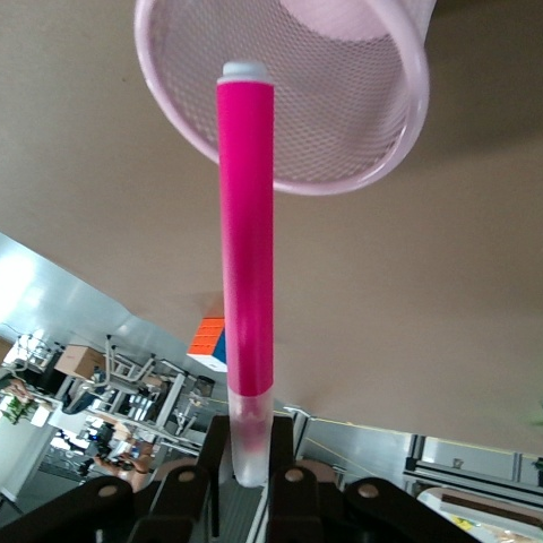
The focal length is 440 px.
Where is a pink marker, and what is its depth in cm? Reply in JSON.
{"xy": [246, 93], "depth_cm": 9.5}
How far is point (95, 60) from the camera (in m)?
0.273
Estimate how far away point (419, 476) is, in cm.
133.6
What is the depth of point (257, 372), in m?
0.127
